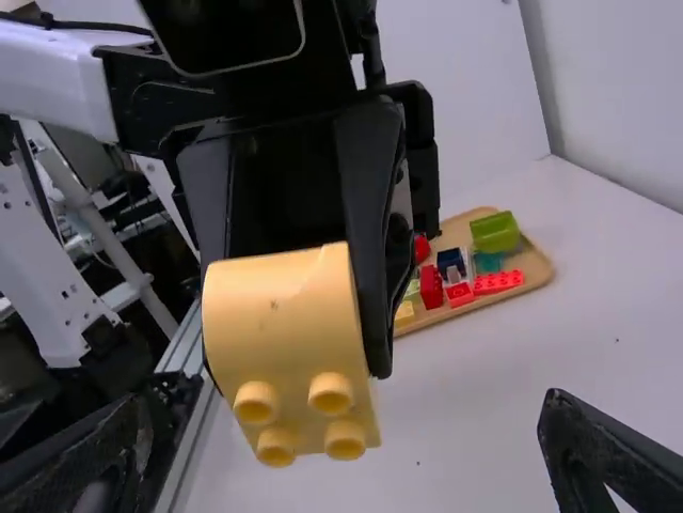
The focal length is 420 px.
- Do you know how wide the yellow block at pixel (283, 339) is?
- 1.2 in
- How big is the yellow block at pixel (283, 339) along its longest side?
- 1.8 in
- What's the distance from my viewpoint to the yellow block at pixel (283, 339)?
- 3.3 in
